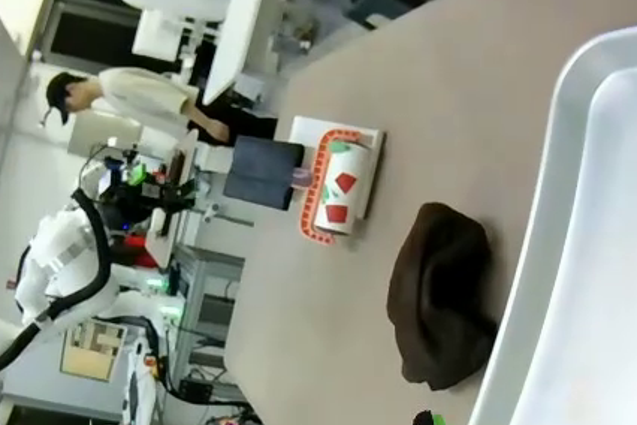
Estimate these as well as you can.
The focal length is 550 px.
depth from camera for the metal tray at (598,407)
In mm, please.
Around 271 mm

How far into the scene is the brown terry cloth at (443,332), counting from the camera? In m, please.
Around 0.384 m

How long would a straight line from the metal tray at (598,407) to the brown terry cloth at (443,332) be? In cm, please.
Around 13.5 cm

